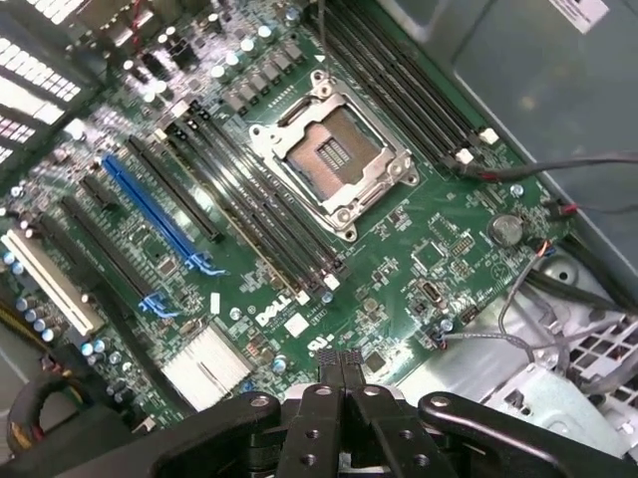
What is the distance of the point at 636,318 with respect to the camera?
0.254 m

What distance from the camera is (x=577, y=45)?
0.552ft

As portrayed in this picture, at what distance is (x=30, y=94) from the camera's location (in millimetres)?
233

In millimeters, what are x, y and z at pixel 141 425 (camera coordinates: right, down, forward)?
(-118, 121, 259)

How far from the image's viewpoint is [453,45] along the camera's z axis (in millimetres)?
237

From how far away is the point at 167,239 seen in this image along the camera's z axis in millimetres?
260

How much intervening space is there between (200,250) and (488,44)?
0.214 m

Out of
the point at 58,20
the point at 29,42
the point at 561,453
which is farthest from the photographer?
the point at 58,20

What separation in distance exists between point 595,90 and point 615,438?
161 millimetres

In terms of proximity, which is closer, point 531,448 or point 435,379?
point 531,448

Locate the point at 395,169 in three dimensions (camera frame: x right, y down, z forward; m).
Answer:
(0.051, -0.049, 0.257)

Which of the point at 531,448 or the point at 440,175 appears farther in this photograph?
the point at 440,175

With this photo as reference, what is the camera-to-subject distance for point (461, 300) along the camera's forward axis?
26.1 cm

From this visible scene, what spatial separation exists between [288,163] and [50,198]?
0.552 ft

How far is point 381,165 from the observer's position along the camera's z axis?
25.8cm

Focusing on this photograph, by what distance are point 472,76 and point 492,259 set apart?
0.389 feet

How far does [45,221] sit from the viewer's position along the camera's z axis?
0.853ft

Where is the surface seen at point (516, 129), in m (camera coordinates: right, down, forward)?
(0.126, -0.073, 0.247)

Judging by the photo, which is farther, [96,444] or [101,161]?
[101,161]

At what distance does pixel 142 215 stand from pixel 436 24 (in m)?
0.227

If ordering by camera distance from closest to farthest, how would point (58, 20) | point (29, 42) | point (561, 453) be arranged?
1. point (561, 453)
2. point (29, 42)
3. point (58, 20)

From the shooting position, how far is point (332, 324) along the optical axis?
263 mm

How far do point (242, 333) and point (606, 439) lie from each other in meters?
0.205
